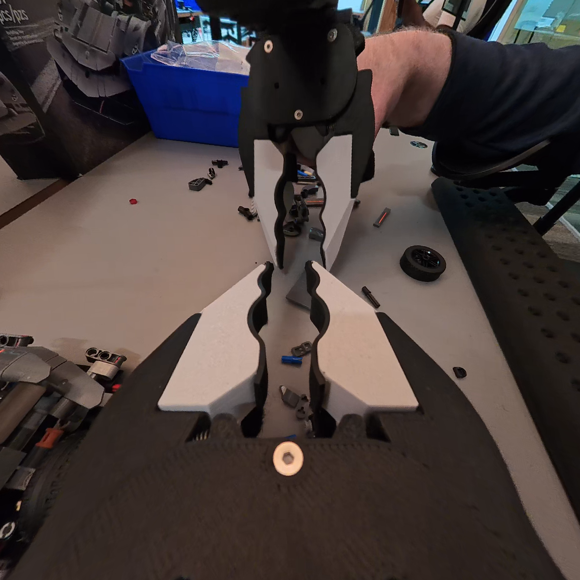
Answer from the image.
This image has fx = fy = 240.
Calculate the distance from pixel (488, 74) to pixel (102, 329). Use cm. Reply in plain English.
Estimated: 39.8 cm.
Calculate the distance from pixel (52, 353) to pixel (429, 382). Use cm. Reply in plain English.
Estimated: 19.1 cm.
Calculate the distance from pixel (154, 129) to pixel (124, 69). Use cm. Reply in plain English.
Estimated: 7.9 cm.
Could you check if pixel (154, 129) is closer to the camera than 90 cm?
yes
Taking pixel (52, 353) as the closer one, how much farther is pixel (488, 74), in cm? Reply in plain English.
Looks like 7.9 cm.
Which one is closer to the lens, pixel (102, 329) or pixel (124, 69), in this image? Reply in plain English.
Pixel (102, 329) is nearer.
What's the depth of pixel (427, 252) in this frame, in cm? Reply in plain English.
26.3 cm or so.
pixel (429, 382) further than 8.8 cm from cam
no
